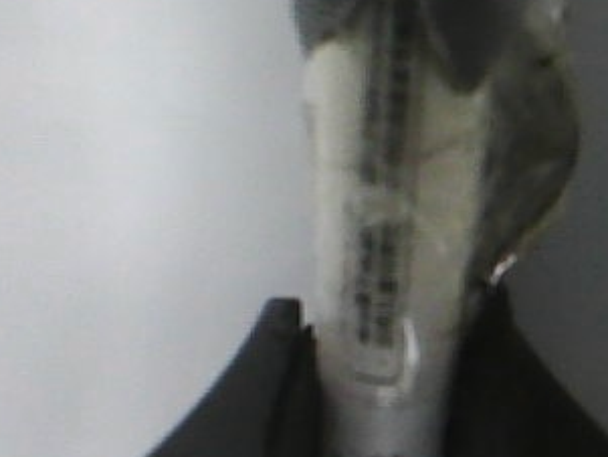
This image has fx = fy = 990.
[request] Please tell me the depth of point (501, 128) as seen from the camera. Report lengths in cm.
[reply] 10.7 cm
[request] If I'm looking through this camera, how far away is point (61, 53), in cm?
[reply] 22.3 cm
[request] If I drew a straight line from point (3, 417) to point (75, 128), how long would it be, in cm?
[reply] 7.2 cm
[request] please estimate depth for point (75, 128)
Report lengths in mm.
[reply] 232 mm
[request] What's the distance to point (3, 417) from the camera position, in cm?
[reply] 24.8 cm
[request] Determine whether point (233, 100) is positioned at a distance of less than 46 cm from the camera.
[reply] Yes
